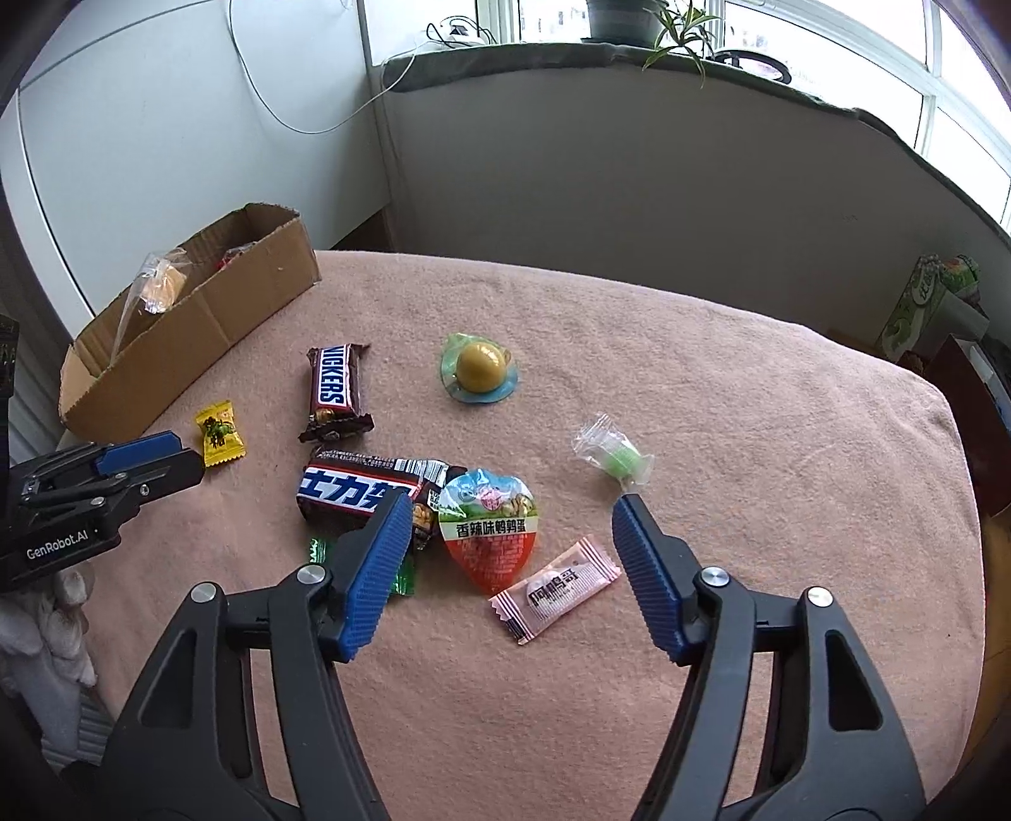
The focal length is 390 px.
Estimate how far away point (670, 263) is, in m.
0.642
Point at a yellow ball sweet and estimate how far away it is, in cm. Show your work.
Pixel: (482, 363)
Opposite edges: (478, 392), (485, 342)
Size in the image = √((485 - 478)² + (392 - 342)²) = 50 px
True size ≈ 2.6 cm
Depth = focal length · true size / size in the image = 390 · 2.6 / 50 = 20.3 cm
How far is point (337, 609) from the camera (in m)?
0.066
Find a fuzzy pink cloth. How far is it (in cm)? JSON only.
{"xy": [809, 460], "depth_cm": 16.1}
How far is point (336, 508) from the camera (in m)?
0.145
